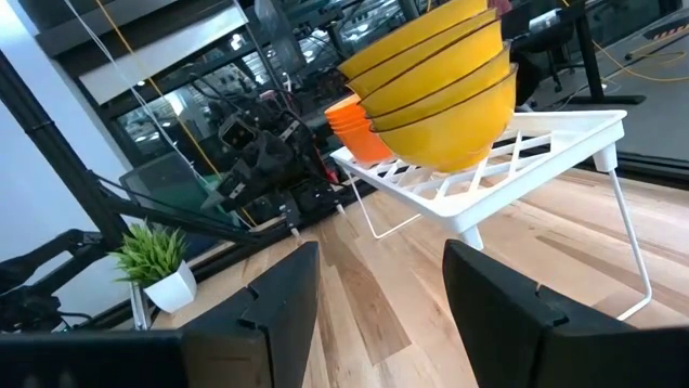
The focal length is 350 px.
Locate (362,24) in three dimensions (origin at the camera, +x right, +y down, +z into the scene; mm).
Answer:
(173, -1628, 3368)

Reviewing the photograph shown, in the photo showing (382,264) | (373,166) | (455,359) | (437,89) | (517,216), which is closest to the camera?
(437,89)

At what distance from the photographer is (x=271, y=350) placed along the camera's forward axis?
62mm

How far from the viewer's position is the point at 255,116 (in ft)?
2.002

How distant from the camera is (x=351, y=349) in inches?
14.37

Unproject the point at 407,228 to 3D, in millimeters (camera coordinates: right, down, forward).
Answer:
(100, 54, 551)

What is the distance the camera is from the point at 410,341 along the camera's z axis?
33.8 cm

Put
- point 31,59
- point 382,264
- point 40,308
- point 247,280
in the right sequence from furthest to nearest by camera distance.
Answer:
point 31,59 → point 40,308 → point 247,280 → point 382,264

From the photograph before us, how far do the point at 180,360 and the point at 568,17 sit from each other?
336.6cm

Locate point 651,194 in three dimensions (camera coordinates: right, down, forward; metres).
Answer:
(0.329, 0.001, 0.366)

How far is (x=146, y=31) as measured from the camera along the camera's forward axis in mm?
2954

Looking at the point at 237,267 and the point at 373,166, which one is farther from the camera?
the point at 237,267

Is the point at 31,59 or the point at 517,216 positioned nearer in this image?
the point at 517,216

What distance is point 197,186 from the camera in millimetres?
2766

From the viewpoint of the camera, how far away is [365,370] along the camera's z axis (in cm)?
33.1

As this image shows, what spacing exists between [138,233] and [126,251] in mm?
37

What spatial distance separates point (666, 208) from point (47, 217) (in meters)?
3.385

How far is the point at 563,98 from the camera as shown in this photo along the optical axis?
10.278ft

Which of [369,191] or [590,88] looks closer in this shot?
[369,191]

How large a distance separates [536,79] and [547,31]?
1.917ft

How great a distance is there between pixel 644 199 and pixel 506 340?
0.411 m

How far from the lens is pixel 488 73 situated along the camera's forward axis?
21.9cm

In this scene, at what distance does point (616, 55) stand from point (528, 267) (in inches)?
170.43
